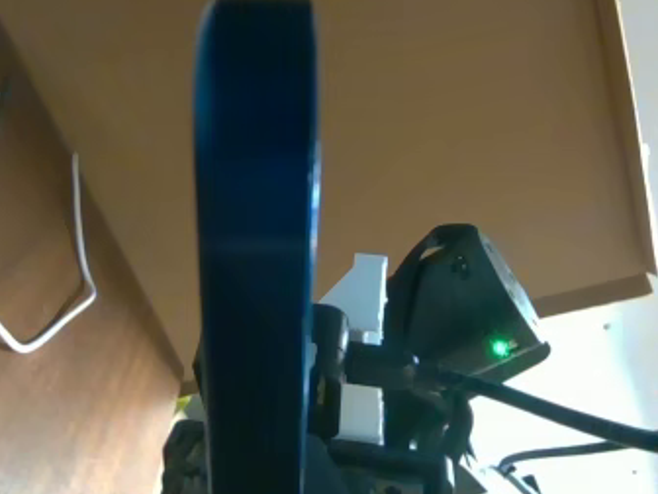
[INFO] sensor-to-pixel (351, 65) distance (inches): 34.4
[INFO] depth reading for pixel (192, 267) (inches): 40.3
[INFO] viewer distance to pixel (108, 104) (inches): 35.9
